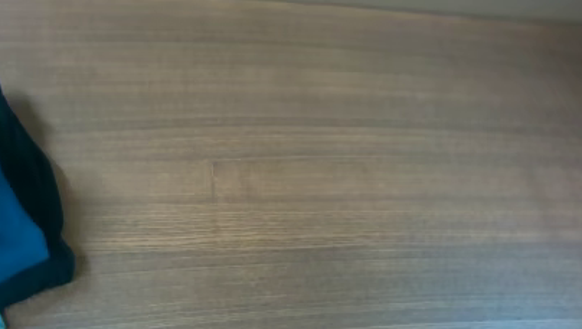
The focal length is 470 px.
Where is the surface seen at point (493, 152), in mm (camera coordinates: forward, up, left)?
(583, 13, -238)

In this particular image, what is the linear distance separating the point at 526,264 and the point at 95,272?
1.380ft

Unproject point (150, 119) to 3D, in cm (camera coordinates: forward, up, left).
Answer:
(49.1, 4.8, 15.1)

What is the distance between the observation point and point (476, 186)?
54.3 cm

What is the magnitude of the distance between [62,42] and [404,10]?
0.476 metres

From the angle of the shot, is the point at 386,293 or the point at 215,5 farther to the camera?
the point at 215,5

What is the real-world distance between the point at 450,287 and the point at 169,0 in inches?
18.98

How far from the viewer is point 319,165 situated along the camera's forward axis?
0.508m

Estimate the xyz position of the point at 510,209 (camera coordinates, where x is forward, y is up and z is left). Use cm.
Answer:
(53.4, -5.1, -23.8)

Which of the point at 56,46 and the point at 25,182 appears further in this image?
the point at 56,46

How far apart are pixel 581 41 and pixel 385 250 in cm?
54.4

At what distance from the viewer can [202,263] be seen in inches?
16.07

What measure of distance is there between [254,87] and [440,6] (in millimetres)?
344

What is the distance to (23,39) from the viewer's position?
51.6 centimetres

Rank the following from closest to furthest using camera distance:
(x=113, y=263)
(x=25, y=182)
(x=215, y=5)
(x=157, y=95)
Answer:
(x=25, y=182) → (x=113, y=263) → (x=157, y=95) → (x=215, y=5)

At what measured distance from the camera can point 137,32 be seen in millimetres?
565

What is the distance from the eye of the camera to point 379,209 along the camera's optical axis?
19.33 inches

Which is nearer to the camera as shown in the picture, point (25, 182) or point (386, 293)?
point (25, 182)

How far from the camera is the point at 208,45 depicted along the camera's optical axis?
58.0 centimetres

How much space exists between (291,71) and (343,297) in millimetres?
289

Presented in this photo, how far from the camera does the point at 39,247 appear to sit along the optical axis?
313mm

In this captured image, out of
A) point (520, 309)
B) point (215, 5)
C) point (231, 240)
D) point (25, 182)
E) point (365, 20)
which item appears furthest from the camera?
point (365, 20)

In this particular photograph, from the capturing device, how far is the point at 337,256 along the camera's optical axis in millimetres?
447
